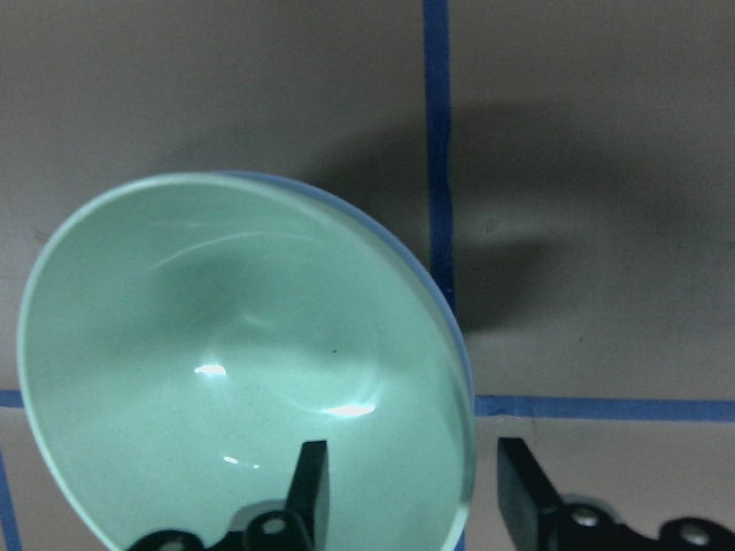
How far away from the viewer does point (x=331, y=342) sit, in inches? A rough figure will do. It's about 9 inches away.
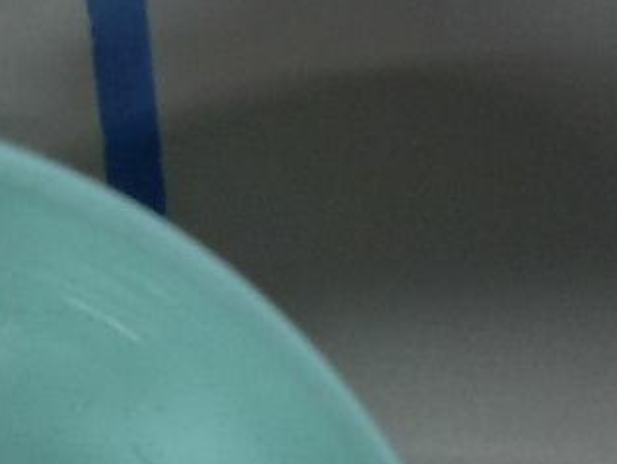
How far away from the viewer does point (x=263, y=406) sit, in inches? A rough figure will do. It's about 6 inches away.
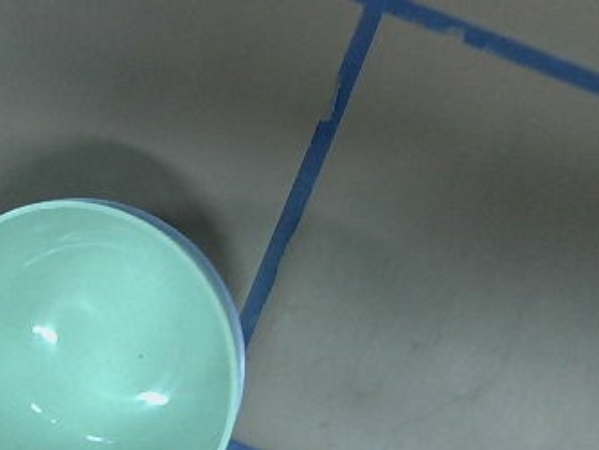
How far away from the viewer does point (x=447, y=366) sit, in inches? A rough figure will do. It's about 18 inches away.
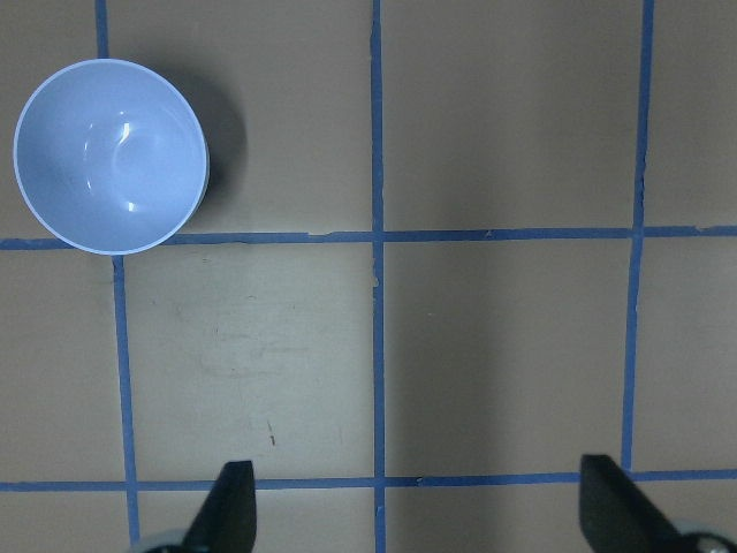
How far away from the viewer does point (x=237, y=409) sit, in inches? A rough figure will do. It's about 20 inches away.
